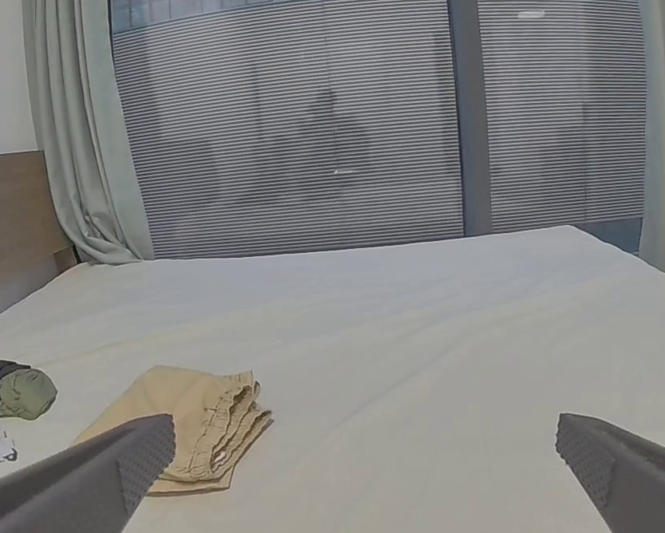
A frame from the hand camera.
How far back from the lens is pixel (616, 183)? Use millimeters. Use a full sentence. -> The camera is separated from pixel (616, 183) by 1369 mm.
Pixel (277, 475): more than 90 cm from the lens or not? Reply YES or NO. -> NO
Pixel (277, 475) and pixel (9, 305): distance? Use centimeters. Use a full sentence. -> Going straight from pixel (277, 475) to pixel (9, 305) covers 121.8 cm.
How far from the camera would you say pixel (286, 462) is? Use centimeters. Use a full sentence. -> The camera is separated from pixel (286, 462) by 52.0 cm.
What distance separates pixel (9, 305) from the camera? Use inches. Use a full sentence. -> Pixel (9, 305) sits 46.8 in from the camera.
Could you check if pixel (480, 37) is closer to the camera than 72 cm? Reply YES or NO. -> NO
